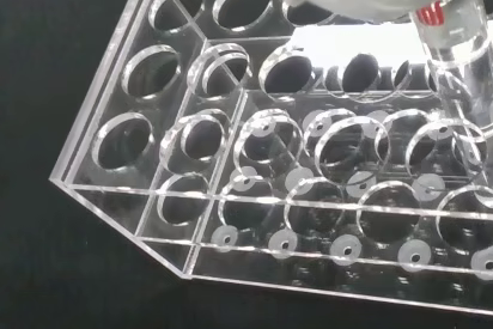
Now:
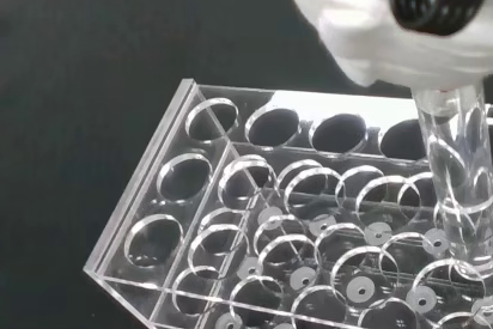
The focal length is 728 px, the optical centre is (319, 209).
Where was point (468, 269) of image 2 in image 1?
[471, 133]
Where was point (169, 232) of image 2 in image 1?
[142, 135]
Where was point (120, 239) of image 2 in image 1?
[87, 145]
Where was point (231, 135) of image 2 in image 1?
[199, 21]
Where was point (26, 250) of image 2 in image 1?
[14, 186]
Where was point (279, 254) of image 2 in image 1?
[269, 153]
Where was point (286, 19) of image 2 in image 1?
out of view
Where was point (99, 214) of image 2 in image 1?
hidden
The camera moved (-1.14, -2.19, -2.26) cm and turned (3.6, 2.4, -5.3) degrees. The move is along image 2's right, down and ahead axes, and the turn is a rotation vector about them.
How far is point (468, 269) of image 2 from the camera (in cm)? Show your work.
Match in image 1: (471, 133)
Lens distortion: small
With the camera's turn undone = (471, 133) rotated by (-3.6, -2.4, 5.3) degrees = (443, 192)
Shift in y = 192 - 269 = -77 px
Pixels from centre = 192 - 209 = -17 px
Depth = (focal length * move down - pixels from centre * move ahead) / shift = (728 * (-2.19) - (-17) * (-2.26)) / (-77) = (-1594.32 - 38.42) / (-77) = -1632.74 / (-77) = 21.2 cm
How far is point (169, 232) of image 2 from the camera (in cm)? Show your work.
Match in image 1: (142, 135)
Lens distortion: small
With the camera's turn undone = (142, 135) rotated by (-3.6, -2.4, 5.3) degrees = (116, 163)
Shift in y = 163 - 232 = -69 px
Pixels from centre = 163 - 209 = -46 px
Depth = (focal length * move down - pixels from centre * move ahead) / shift = (728 * (-2.19) - (-46) * (-2.26)) / (-69) = (-1594.32 - 103.96) / (-69) = -1698.28 / (-69) = 24.6 cm
